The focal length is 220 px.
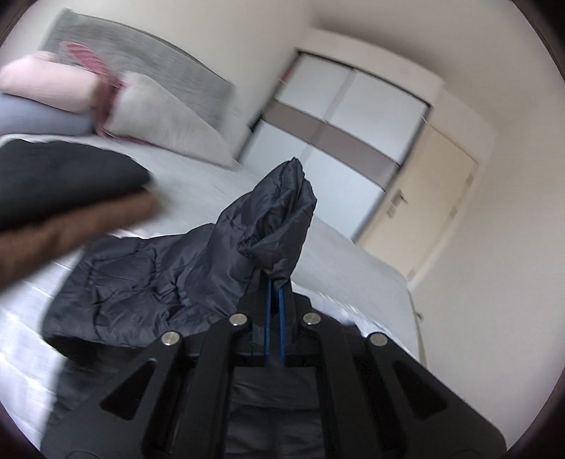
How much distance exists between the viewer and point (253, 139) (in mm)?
2326

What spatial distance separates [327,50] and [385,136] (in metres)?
1.146

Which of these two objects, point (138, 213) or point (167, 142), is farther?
point (167, 142)

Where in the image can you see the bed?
[212,184]

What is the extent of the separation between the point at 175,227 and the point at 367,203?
185.2 centimetres

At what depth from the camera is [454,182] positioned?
5.896ft

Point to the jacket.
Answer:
(141, 282)

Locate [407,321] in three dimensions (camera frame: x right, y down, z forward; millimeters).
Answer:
(499, 353, 635)

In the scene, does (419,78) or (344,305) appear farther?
(419,78)

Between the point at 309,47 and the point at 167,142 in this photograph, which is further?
the point at 309,47

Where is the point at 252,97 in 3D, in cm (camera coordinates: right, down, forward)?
(-22.1, -134.2, 193.9)

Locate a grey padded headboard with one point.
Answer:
[141, 56]

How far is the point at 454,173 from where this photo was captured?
69.85 inches

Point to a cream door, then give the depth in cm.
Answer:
[430, 198], 198.5 cm

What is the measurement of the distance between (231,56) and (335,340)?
6.529ft

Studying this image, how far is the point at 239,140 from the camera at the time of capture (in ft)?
7.382

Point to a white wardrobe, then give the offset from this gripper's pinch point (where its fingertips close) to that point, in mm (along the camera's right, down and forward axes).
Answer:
(339, 134), offset (645, -946, 1787)

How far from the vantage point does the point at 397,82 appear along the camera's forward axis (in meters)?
1.501

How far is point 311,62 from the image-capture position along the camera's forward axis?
6.035 ft

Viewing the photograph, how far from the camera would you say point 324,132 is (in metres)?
1.976

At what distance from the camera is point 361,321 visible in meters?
0.513

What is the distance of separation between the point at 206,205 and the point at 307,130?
1.708 meters
